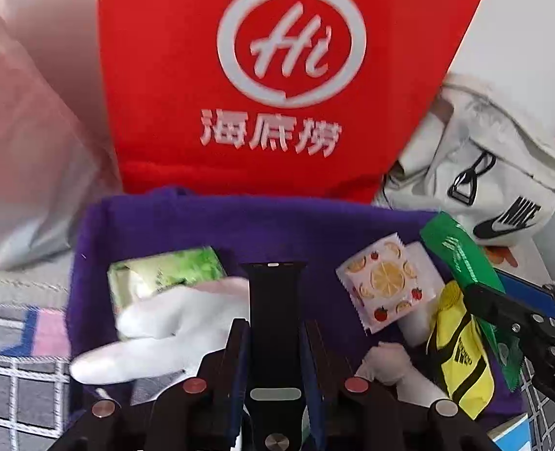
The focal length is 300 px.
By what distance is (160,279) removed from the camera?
0.563 feet

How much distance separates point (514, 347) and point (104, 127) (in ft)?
1.08

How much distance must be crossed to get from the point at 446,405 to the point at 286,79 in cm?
17.7

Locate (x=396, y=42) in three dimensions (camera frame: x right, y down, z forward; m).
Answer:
(0.073, -0.115, 0.150)

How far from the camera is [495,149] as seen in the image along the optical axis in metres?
0.23

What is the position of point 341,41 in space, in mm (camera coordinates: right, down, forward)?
(37, -108, 148)

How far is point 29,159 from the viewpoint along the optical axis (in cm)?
13.6

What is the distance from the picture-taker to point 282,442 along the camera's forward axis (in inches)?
4.01

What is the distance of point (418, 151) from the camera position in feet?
0.86

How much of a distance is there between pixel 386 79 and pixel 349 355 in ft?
0.64

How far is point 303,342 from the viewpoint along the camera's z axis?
0.350 feet

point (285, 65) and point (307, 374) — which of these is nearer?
point (307, 374)

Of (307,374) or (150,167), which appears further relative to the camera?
(150,167)

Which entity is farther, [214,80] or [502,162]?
[502,162]

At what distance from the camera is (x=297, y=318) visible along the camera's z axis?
123 millimetres

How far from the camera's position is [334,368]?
0.09 metres

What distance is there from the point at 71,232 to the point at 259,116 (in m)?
0.16
